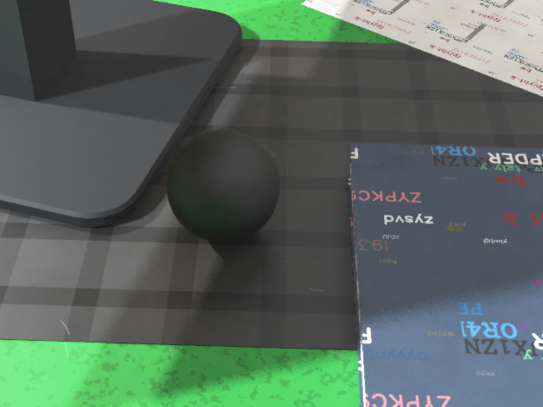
(1) The surface at 461,278 — depth? (Unit: cm) A rough figure will do.
Solution: 42 cm
(2) What depth does the camera see the surface at 391,354 at? (Unit: cm) A rough figure will do.
Solution: 39 cm
(3) Can you estimate how far the surface at 391,354 is from the surface at 77,397? (Unit: cm) A rough figure will do.
Solution: 14 cm
